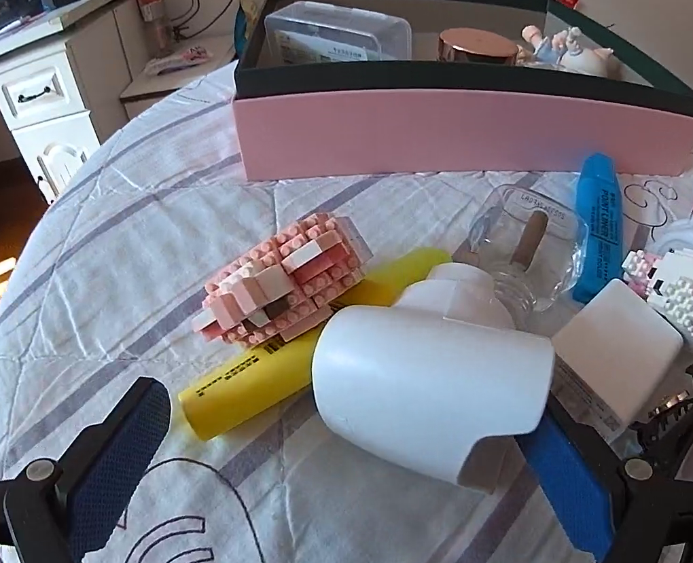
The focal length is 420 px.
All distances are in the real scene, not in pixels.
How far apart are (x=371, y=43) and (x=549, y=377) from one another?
0.212 meters

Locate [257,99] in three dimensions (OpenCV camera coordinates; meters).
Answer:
(-0.039, -0.080, 0.169)

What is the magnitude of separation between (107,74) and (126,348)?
1066 mm

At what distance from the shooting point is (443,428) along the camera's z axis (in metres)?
0.082

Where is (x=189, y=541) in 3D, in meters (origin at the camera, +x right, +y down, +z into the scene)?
(-0.043, 0.073, 0.095)

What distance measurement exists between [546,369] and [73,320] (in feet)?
0.534

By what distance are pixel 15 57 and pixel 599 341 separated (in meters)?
1.165

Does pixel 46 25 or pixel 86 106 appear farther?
pixel 86 106

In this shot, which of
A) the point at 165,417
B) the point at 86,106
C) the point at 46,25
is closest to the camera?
the point at 165,417

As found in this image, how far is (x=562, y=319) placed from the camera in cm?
14.5

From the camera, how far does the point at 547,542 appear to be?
0.092 meters

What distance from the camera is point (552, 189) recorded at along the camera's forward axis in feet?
0.646

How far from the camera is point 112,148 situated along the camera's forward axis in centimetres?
22.7

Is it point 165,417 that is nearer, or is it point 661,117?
point 165,417

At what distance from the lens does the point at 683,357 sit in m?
0.113

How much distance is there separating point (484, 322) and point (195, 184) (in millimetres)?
158

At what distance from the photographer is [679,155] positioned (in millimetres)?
198

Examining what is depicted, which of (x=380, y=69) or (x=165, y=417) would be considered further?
(x=380, y=69)

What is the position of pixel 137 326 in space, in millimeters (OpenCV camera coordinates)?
(-78, 17, 142)

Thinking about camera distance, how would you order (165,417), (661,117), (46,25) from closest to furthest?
(165,417)
(661,117)
(46,25)

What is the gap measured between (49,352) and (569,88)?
262 millimetres

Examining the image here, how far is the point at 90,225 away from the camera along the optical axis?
0.177 metres

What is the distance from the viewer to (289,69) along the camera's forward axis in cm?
16.3
